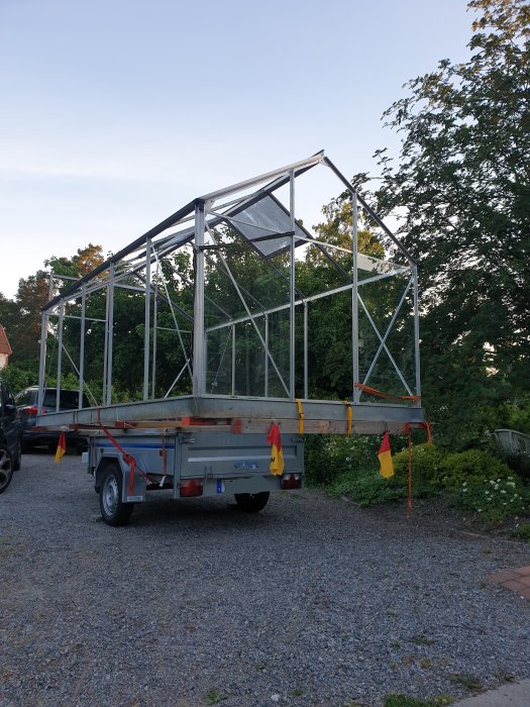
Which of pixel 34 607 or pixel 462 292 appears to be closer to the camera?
pixel 34 607

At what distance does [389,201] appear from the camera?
953 centimetres

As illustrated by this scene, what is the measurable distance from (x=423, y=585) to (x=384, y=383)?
119 inches

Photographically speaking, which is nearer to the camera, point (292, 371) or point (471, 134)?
point (292, 371)

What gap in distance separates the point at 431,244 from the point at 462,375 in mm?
2287

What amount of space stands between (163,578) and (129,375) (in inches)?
266

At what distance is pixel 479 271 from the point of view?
27.8ft

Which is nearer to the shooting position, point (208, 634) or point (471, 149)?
point (208, 634)

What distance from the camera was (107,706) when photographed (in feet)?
9.85

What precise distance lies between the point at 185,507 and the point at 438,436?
3.68 metres

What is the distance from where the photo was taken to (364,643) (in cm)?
378

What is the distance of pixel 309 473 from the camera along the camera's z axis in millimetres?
11633

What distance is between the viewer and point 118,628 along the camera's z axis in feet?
13.0

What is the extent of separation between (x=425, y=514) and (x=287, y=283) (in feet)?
12.1

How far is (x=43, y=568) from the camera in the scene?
543 centimetres

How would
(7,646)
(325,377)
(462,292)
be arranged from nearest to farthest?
(7,646) → (462,292) → (325,377)

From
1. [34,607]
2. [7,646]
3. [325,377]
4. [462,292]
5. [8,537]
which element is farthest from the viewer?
[325,377]

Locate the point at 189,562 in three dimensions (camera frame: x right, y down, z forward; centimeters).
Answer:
(-70, 193, 574)

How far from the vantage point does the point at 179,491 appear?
6598 mm

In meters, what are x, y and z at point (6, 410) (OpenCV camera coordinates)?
(-4.43, 0.98, 10.62)

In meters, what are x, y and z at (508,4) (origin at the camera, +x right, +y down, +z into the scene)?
(3.66, -5.25, 9.34)

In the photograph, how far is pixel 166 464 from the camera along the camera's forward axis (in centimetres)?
679

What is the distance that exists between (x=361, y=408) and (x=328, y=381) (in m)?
5.24
